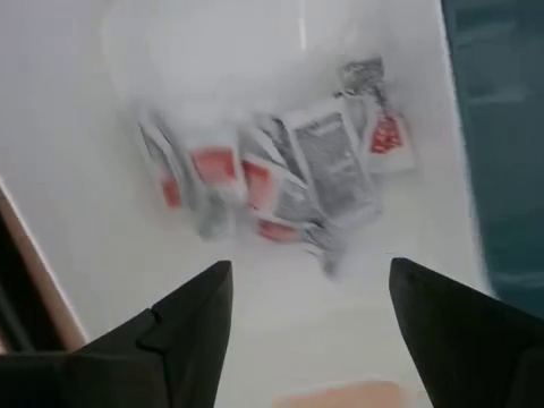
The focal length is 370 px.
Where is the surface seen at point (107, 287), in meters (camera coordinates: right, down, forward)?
(-0.092, 0.047, 0.205)

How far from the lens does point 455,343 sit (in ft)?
0.24

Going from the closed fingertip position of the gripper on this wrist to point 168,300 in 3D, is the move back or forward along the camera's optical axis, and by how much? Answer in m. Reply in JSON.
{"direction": "back", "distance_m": 0.031}

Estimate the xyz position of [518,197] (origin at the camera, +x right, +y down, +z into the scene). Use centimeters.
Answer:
(11.5, -0.3, 16.8)

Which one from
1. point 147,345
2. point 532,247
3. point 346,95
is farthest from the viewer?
point 532,247

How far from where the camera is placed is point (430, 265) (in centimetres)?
18.2

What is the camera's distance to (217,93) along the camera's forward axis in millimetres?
162

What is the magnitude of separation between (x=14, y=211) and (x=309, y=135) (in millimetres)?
162

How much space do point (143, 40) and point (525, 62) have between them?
0.16m

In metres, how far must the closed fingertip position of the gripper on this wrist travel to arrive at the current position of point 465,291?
0.04

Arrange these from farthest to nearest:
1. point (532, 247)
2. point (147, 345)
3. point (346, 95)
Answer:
point (532, 247) → point (346, 95) → point (147, 345)

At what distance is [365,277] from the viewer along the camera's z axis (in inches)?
7.37

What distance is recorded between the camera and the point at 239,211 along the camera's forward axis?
0.17 m

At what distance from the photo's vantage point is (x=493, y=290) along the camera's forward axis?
184mm

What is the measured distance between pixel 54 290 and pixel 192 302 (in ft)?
0.57

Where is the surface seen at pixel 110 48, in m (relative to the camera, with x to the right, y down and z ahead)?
(-0.071, -0.068, 0.161)

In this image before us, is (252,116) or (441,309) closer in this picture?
(441,309)

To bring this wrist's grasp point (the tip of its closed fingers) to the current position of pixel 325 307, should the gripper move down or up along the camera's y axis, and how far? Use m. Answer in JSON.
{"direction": "down", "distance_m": 0.035}

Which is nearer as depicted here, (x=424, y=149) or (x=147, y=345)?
(x=147, y=345)

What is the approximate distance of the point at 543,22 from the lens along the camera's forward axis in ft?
0.47

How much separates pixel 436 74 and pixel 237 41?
8.4 centimetres

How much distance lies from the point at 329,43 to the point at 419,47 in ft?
0.12

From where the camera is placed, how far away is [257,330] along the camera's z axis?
207 millimetres

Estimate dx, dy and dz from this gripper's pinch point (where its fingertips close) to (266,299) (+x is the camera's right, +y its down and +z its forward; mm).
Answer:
(-14, 31, 86)

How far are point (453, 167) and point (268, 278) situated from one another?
10.4 cm

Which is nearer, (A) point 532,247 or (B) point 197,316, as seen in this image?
(B) point 197,316

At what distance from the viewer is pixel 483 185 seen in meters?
0.17
